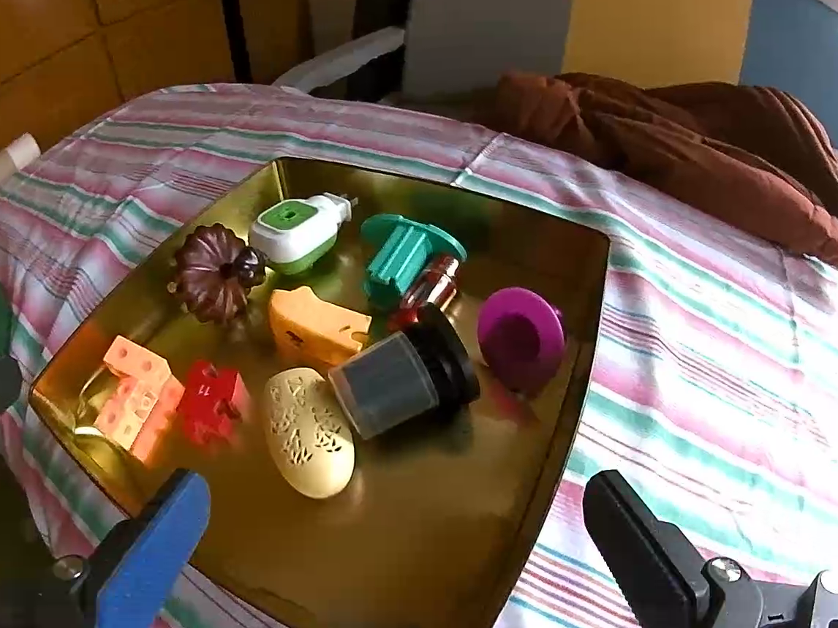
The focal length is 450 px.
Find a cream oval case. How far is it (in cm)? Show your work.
Location: (307, 430)
Edges: (269, 453), (344, 415)
Span in the image = √((344 − 269)² + (453 − 415)²) = 84 px
True span ≈ 4.2 cm
Distance = focal length × true span / span in the image = 450 × 4.2 / 84 = 22.5 cm
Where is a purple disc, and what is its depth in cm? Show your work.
Location: (518, 334)
Edges: (483, 302), (556, 374)
Span in the image = √((556 − 483)² + (374 − 302)²) = 103 px
True span ≈ 5.7 cm
Distance = focal length × true span / span in the image = 450 × 5.7 / 103 = 24.9 cm
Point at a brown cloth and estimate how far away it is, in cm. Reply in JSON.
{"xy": [714, 149], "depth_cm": 35.7}
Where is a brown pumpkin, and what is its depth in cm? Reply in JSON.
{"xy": [210, 273], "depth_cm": 25.7}
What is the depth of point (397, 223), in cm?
29.6
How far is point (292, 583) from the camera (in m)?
0.19
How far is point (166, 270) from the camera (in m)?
0.28
